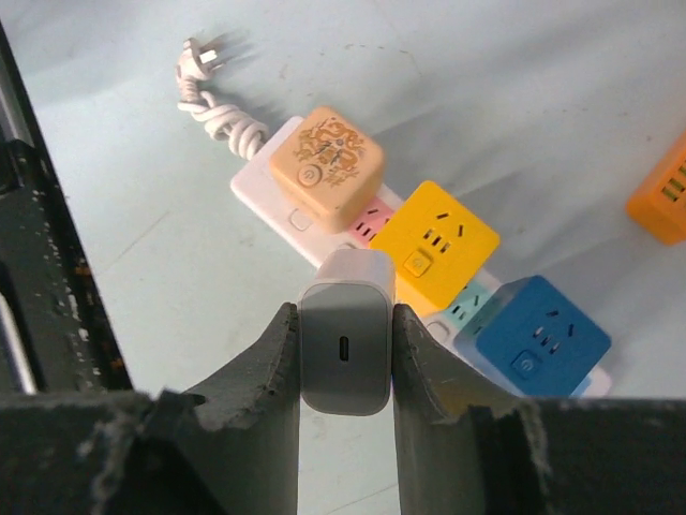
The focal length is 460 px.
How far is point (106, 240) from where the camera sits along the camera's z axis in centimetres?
37.1

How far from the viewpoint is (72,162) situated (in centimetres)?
38.3

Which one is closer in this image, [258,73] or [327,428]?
[327,428]

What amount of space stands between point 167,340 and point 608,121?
396 mm

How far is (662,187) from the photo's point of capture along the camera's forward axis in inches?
13.12

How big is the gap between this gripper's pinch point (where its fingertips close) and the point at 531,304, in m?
0.158

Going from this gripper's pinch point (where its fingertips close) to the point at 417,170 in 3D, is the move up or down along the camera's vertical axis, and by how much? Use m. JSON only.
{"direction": "up", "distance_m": 0.089}

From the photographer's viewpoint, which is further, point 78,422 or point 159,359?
point 159,359

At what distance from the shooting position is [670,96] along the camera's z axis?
37.8 centimetres

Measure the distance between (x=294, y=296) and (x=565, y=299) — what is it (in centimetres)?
19.1

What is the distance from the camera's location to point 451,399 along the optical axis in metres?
0.075

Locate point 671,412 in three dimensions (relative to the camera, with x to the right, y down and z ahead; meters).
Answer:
(0.024, 0.011, 0.033)

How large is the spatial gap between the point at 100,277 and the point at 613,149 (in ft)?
1.398

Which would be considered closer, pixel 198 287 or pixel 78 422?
pixel 78 422

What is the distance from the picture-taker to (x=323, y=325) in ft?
0.429

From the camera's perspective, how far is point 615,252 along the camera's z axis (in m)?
0.356

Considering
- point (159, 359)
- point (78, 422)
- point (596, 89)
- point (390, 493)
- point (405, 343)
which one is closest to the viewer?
point (78, 422)

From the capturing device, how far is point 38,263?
0.368m

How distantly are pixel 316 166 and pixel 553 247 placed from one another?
202mm

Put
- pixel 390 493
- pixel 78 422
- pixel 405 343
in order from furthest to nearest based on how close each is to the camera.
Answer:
pixel 390 493
pixel 405 343
pixel 78 422

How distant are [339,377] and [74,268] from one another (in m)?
0.321

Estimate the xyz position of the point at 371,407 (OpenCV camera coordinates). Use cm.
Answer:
(0.8, 4.4, 13.5)

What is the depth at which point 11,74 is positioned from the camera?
398 mm

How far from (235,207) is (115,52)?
17.9 centimetres

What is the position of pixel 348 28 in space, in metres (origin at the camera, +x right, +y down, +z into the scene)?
(0.005, -0.198, 0.397)

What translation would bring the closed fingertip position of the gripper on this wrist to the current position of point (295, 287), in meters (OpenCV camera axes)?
(-0.039, 0.005, 0.210)

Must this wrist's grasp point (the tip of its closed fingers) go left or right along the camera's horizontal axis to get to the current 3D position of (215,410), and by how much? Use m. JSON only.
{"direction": "left", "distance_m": 0.021}
